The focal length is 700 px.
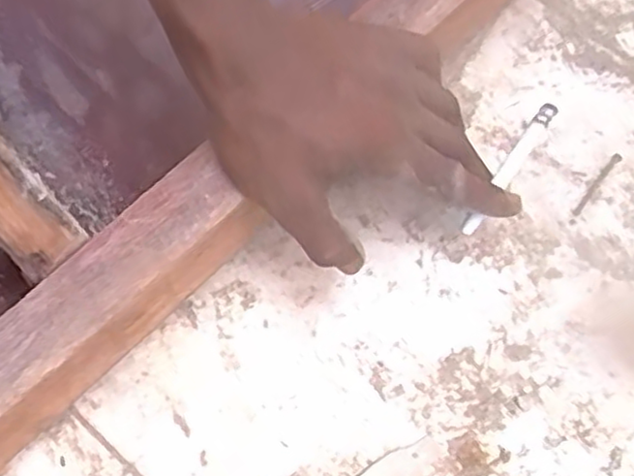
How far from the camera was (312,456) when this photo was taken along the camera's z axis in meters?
0.374

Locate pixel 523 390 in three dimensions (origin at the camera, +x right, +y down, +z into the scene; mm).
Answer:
(116, 86, 389)

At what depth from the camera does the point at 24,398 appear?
310mm

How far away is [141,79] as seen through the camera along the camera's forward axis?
0.436 metres

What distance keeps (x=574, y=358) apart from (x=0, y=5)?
413mm

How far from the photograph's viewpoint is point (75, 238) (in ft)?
1.108

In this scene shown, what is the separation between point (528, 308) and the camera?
1.340 feet

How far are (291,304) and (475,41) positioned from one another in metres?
0.216

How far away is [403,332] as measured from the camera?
402mm

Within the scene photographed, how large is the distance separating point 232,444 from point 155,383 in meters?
0.056

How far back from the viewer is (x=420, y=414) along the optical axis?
0.384m

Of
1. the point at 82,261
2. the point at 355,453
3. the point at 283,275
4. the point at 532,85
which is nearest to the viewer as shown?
the point at 82,261

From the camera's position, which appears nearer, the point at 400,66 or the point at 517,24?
the point at 400,66

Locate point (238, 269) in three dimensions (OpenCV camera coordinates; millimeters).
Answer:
(-47, 19, 413)

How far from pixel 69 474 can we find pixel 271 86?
0.759ft

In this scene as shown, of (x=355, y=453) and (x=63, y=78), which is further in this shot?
(x=63, y=78)

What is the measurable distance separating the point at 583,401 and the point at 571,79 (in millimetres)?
208

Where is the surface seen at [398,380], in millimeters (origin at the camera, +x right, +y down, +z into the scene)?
(46, 81, 390)

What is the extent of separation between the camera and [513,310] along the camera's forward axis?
40.8 centimetres

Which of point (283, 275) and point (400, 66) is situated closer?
point (400, 66)

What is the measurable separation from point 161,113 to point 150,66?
0.034 meters

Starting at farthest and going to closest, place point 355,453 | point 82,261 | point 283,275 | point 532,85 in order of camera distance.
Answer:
point 532,85
point 283,275
point 355,453
point 82,261

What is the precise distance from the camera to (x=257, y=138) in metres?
0.328
